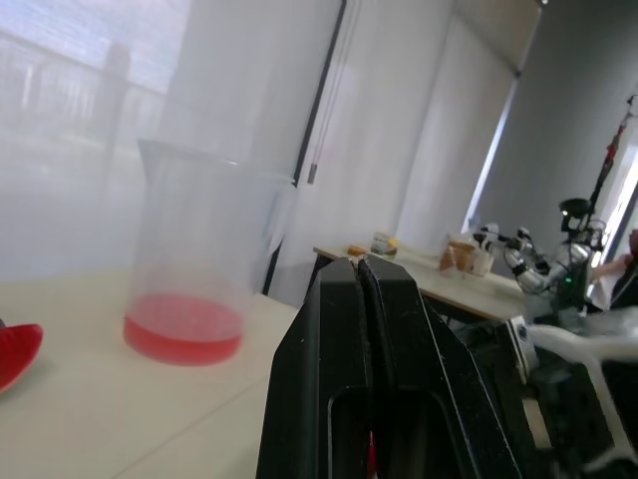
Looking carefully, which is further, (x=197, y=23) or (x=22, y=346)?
(x=197, y=23)

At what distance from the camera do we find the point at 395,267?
8.5 centimetres

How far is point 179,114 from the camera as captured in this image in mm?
913

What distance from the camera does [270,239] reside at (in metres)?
0.570

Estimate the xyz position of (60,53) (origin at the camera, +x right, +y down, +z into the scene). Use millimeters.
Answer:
(-449, -322, 669)

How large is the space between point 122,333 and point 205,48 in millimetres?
701

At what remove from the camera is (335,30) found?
1.332 metres

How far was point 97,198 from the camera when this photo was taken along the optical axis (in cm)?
79.3

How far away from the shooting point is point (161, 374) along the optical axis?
0.459 meters

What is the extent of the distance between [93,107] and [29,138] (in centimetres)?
12.9

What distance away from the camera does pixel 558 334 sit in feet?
0.523

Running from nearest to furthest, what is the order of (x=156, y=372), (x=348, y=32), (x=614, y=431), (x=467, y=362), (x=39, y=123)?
(x=467, y=362), (x=614, y=431), (x=156, y=372), (x=39, y=123), (x=348, y=32)

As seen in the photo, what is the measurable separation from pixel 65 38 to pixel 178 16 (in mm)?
258

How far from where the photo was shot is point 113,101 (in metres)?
0.772

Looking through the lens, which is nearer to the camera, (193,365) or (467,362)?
(467,362)

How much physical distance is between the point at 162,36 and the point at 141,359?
684 mm

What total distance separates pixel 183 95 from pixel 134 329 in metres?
0.617

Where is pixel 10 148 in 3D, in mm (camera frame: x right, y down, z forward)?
(-513, -152, 641)

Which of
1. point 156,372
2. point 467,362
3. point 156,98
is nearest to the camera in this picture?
point 467,362

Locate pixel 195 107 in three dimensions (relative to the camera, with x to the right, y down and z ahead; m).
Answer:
(-0.301, -0.320, 0.945)

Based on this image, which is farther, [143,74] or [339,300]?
[143,74]

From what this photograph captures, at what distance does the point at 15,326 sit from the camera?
1.150ft

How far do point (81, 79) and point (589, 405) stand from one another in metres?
0.858
